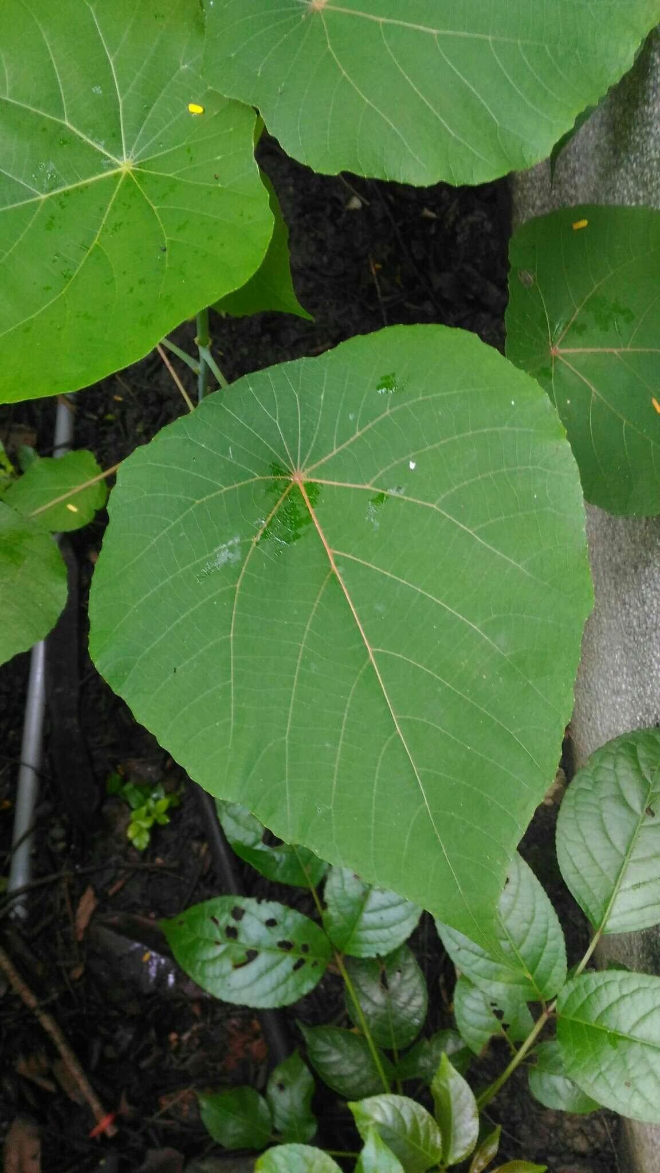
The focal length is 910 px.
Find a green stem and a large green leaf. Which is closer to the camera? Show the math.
Green stem: at (348, 988), depth ≈ 58.3 cm
Large green leaf: at (358, 607), depth ≈ 40.2 cm
Comparison: 40.2 < 58.3
Answer: large green leaf
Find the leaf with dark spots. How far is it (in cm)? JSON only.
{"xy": [250, 953], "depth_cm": 57.8}
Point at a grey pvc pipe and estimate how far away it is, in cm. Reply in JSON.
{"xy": [32, 727], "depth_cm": 78.0}
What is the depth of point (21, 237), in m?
0.426
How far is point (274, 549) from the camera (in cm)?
41.7
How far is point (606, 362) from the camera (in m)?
0.506
